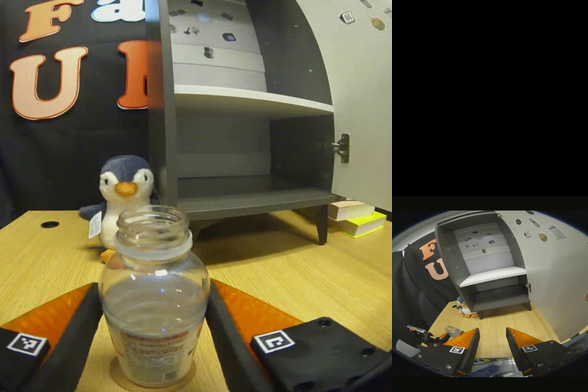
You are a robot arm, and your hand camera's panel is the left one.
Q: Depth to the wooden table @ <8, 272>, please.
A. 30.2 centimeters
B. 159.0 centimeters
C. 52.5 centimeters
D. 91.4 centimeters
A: A. 30.2 centimeters
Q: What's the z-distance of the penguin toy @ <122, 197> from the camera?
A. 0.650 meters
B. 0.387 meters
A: B. 0.387 meters
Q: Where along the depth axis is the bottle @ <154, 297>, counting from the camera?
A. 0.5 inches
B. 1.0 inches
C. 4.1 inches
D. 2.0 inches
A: C. 4.1 inches
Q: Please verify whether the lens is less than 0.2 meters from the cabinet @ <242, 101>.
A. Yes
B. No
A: B. No
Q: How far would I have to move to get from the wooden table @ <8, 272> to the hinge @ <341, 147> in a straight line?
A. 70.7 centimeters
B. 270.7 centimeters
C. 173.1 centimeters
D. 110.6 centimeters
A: A. 70.7 centimeters
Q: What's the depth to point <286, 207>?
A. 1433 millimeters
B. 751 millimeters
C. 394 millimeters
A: C. 394 millimeters
